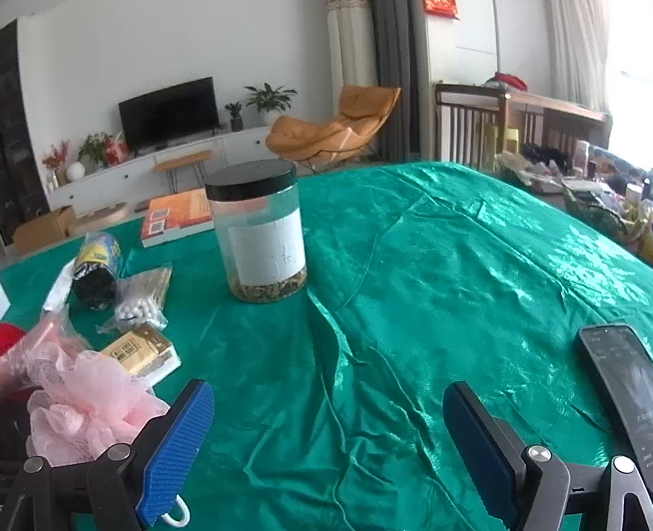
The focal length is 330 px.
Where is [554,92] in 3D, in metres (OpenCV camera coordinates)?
(2.154, -1.703, 2.300)

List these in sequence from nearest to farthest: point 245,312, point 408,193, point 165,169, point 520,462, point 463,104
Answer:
point 520,462 → point 245,312 → point 408,193 → point 463,104 → point 165,169

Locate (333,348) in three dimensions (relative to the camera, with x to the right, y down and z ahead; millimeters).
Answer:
(5, 62, 245)

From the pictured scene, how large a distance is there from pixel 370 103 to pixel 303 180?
1794mm

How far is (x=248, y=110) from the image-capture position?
2.64m

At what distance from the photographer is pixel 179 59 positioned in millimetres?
2291

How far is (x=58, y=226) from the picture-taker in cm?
211.9

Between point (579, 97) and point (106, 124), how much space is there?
422.3cm

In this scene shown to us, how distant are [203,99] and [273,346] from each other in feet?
9.43

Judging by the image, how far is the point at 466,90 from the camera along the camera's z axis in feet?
6.11

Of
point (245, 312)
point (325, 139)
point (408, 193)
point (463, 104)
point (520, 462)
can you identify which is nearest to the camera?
point (520, 462)

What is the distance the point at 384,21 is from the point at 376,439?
9.450ft

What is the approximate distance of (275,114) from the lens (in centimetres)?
267.5

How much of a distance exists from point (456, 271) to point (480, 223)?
5.52 inches

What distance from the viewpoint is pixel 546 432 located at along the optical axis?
0.16 m

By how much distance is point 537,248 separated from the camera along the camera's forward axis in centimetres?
35.9

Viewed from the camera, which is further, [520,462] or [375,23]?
[375,23]

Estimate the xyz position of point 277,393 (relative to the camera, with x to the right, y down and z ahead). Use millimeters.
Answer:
(-34, 88, 218)

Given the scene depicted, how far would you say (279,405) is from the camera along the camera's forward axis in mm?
208

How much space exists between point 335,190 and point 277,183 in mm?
324

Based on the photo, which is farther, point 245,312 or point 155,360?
point 245,312

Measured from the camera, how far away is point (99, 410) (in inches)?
5.79
